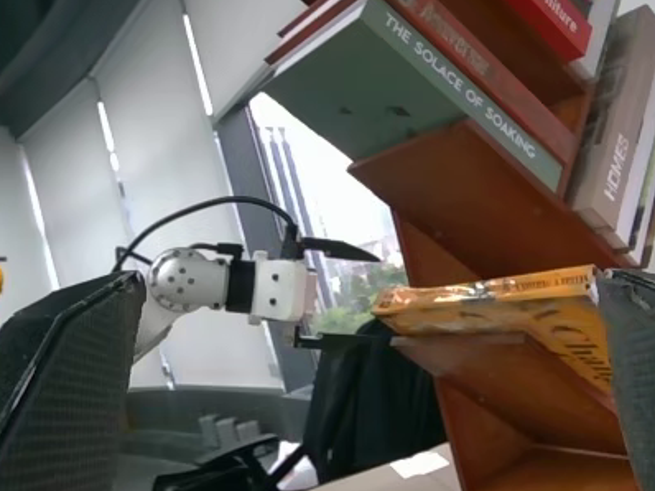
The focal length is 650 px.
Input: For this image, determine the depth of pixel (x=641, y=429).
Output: around 9.0 cm
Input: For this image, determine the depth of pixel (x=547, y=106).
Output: around 54.9 cm
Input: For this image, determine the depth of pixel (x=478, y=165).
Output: around 49.0 cm
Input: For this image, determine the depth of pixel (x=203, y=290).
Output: around 55.9 cm
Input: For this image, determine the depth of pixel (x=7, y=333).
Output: around 7.7 cm
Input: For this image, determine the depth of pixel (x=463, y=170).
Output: around 50.3 cm
